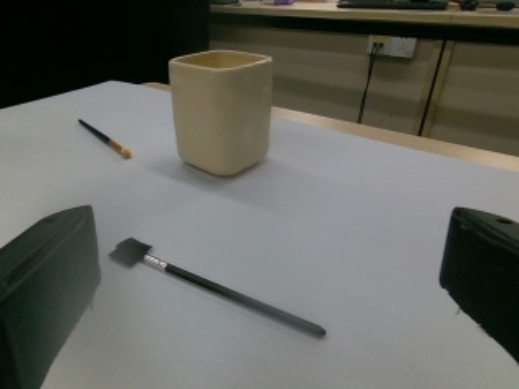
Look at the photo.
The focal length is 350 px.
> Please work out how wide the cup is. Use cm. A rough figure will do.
10
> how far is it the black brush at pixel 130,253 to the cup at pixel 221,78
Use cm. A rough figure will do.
17
